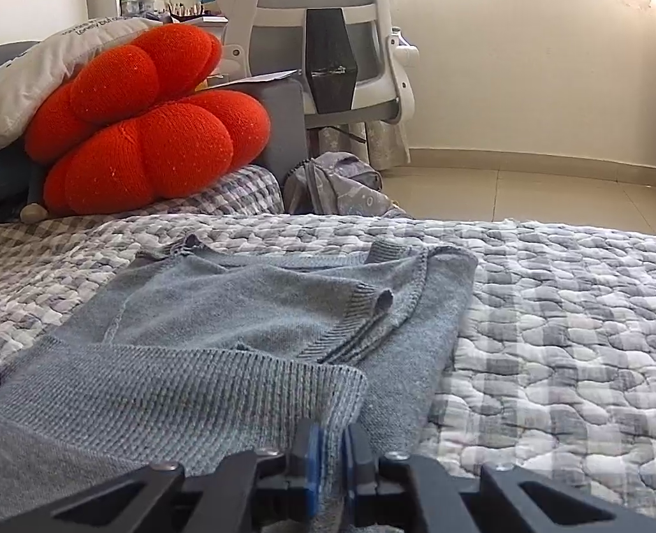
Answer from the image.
Which is closer: the point at <147, 407>, the point at <324, 403>? the point at <324, 403>
Depth estimate for the point at <91, 6>, please. No need to be exact. 128 cm
distance from the point at <586, 459> to the point at <391, 185>? No need to be exact. 191 cm
